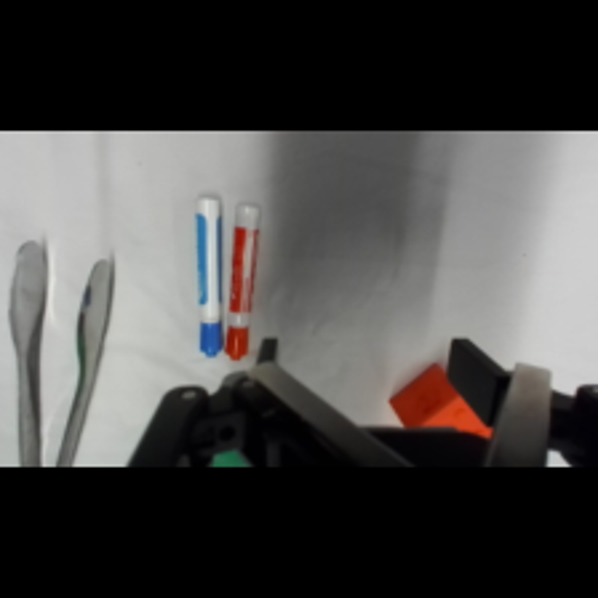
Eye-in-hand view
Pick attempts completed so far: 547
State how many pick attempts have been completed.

547 pick attempts have been completed so far.

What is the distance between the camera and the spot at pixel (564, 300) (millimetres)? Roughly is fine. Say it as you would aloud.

Two hundred seventy-eight millimetres.

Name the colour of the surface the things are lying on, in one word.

White

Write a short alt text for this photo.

A robot gripper hovers over a white surface with two markers, two metal utensils and an orange-red block.

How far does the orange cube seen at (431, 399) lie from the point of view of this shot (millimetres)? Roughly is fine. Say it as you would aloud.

Two hundred fifty-nine millimetres.

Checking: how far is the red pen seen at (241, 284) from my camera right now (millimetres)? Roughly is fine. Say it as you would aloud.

Two hundred sixty-one millimetres.

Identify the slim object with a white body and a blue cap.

A blue marker

